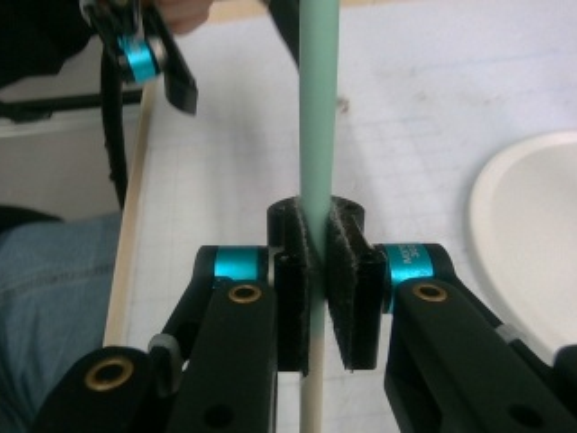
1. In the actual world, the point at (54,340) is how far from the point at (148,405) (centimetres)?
~31.9 centimetres
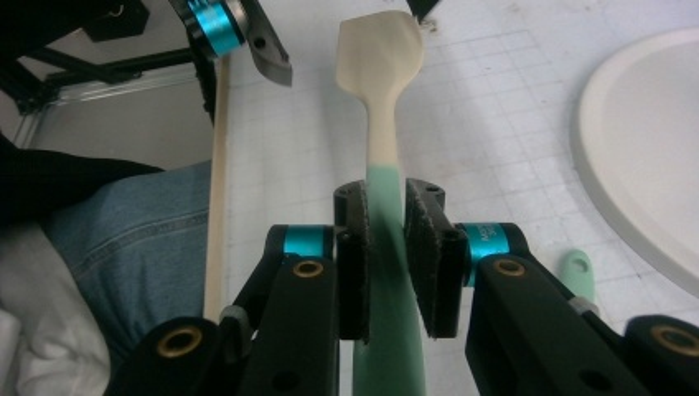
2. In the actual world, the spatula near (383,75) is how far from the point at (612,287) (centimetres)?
~15.3 centimetres
